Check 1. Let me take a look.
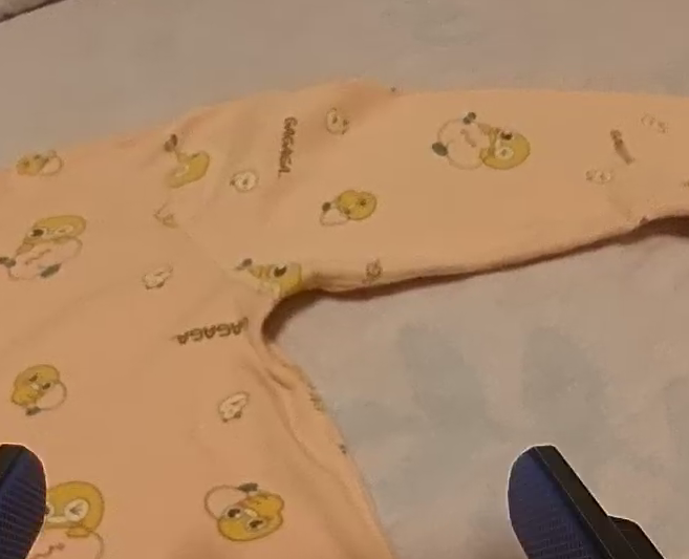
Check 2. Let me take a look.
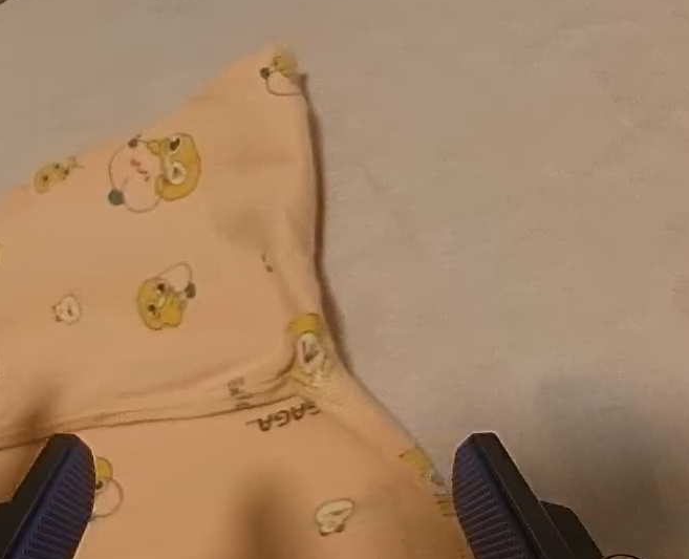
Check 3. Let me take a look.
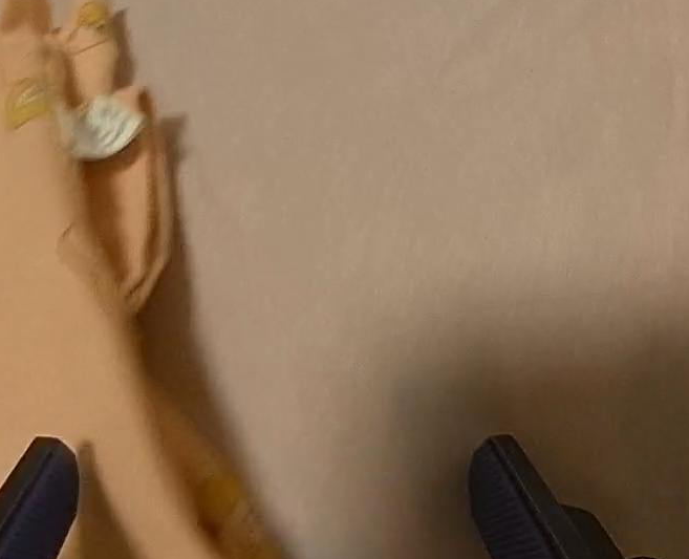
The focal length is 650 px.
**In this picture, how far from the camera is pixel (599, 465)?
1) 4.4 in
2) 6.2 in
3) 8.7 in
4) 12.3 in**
1) 4.4 in

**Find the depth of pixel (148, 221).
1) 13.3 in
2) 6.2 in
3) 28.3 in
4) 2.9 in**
2) 6.2 in

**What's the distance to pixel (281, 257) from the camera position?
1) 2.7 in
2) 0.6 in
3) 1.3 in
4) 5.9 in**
4) 5.9 in

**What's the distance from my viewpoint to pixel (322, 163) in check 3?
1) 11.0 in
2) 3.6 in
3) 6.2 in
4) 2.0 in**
3) 6.2 in

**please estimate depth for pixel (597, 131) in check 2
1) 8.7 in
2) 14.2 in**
1) 8.7 in

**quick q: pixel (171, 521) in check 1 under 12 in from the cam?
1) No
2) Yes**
2) Yes

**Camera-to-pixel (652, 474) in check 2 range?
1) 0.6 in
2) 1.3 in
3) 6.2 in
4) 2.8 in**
3) 6.2 in

